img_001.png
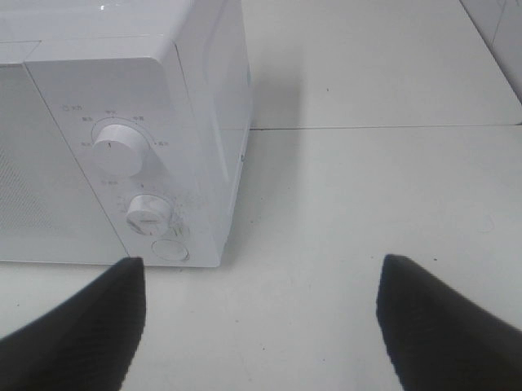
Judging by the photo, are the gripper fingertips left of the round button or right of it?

right

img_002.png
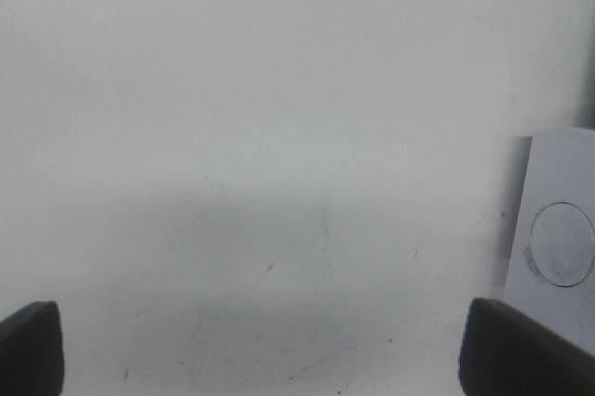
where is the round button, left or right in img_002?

right

